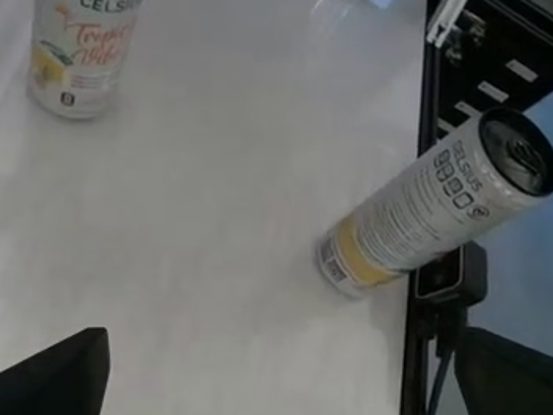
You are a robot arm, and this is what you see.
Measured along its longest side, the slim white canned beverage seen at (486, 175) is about 16 centimeters.
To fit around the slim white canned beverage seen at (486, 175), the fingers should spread 5 centimeters.
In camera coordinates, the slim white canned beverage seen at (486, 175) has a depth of 25 centimeters.
